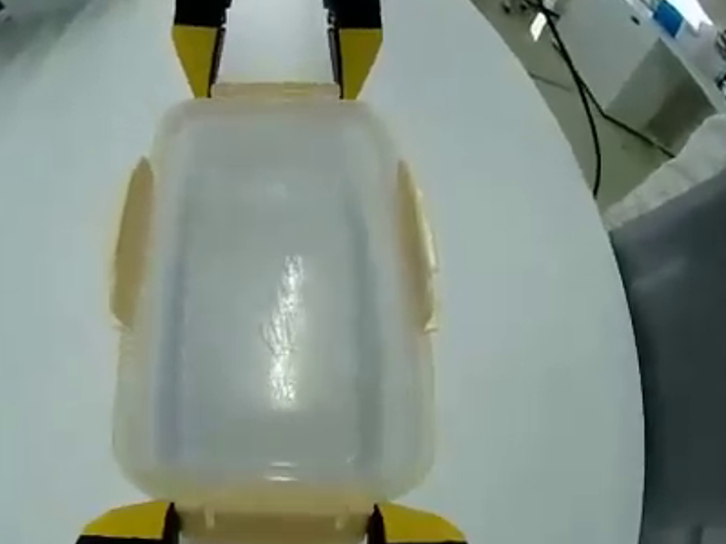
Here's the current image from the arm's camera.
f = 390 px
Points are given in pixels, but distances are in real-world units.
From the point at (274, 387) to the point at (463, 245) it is 15.3 centimetres.
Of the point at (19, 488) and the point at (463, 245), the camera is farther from the point at (463, 245).
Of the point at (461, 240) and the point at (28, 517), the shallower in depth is the point at (28, 517).
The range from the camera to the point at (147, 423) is 14.2 centimetres.
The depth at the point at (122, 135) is 23.0 centimetres.
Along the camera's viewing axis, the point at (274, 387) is 15.9 centimetres out.
